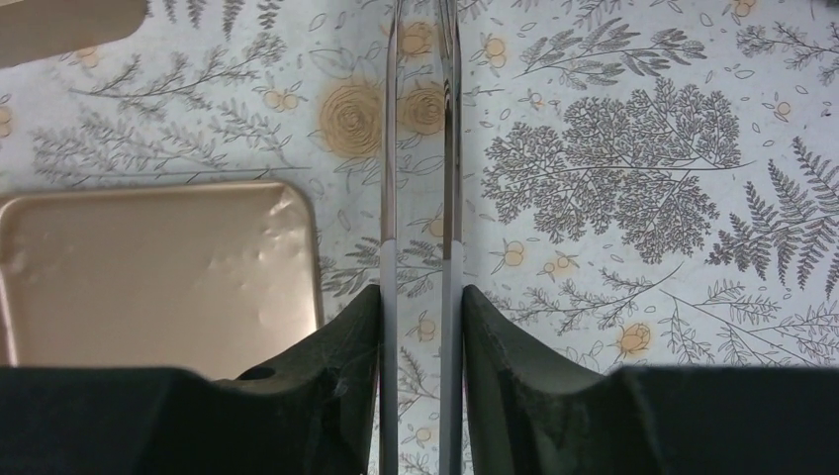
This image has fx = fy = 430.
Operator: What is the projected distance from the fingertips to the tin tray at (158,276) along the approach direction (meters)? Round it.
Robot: 0.06 m
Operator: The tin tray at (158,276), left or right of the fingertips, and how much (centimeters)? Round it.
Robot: 15 cm left
